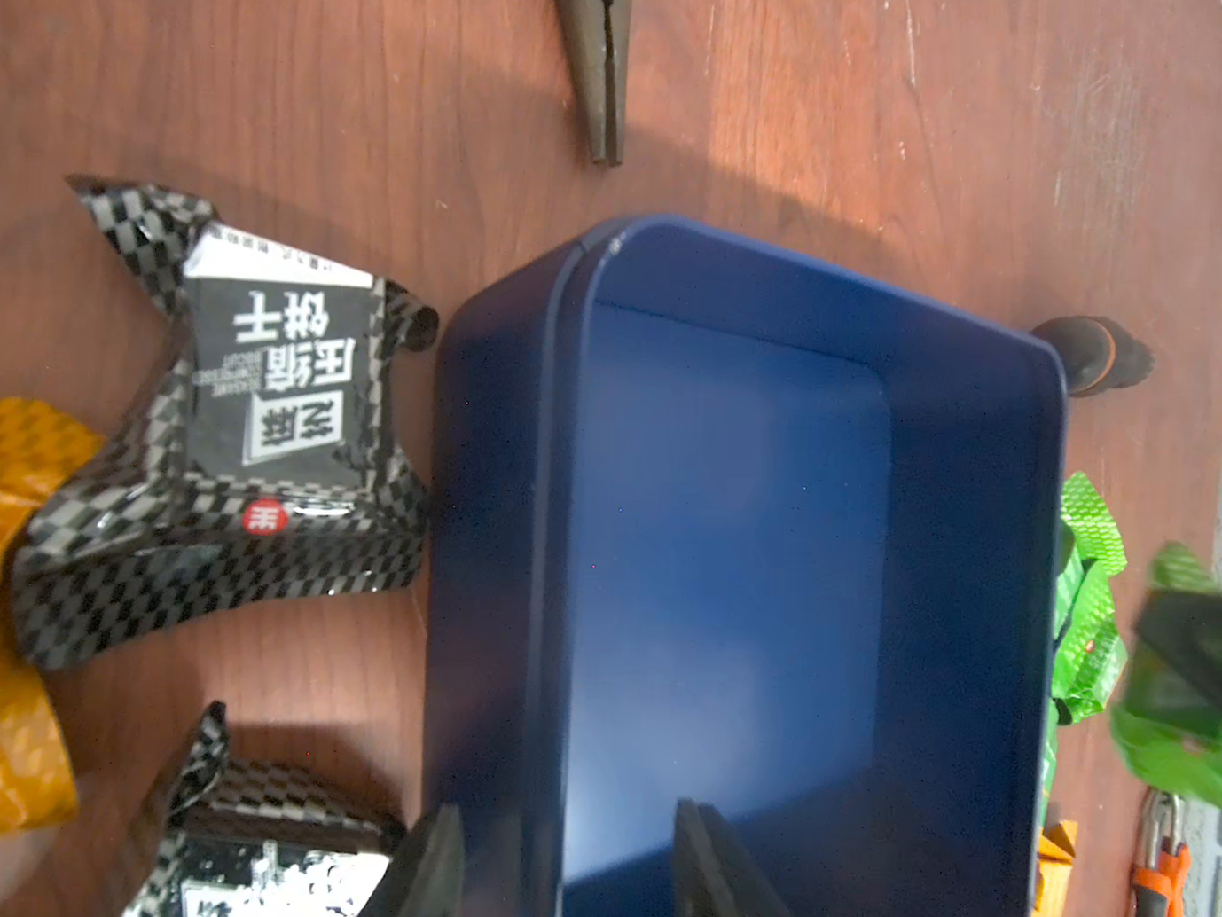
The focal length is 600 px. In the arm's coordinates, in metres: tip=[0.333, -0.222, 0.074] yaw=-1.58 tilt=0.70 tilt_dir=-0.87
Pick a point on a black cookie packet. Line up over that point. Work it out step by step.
Black cookie packet: pixel (251, 491)
Going straight down, the gripper lands at: (555, 805)
Gap right in the picture ≈ -0.041 m
Gap up in the picture ≈ 0.051 m
Picture right, in the arm's axes = (cos(yaw), sin(yaw)) = (cos(-1.58), sin(-1.58)) = (-0.009, -1.000)
Picture up, in the arm's axes = (-sin(yaw), cos(yaw)) = (1.000, -0.009)
Move = gap right × picture right + gap up × picture up = -0.041 × (-0.009, -1.000) + 0.051 × (1.000, -0.009) = (0.051, 0.041) m
New position = tip + move = (0.333, -0.222) + (0.051, 0.041) = (0.384, -0.181) m
Length of the move = √(0.051² + 0.041²) = 0.065 m
Lined up before the move (within 0.02 m)? 0.065 ≥ 0.02, so no
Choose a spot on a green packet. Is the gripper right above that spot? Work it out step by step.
Green packet: pixel (1185, 750)
Going straight down, the gripper lands at: (555, 805)
Gap right in the picture ≈ 0.210 m
Gap up in the picture ≈ -0.030 m (as if seen from straight overhead; perspective puts the point's pixel above the landing spot)
Picture right, in the arm's axes = (cos(yaw), sin(yaw)) = (cos(-1.58), sin(-1.58)) = (-0.009, -1.000)
Picture up, in the arm's axes = (-sin(yaw), cos(yaw)) = (1.000, -0.009)
Move = gap right × picture right + gap up × picture up = 0.210 × (-0.009, -1.000) + (-0.030) × (1.000, -0.009) = (-0.032, -0.210) m
New position = tip + move = (0.333, -0.222) + (-0.032, -0.210) = (0.301, -0.432) m
Length of the move = √((-0.032)² + (-0.210)²) = 0.212 m
Lined up (within 0.02 m)? 0.212 ≥ 0.02, so no
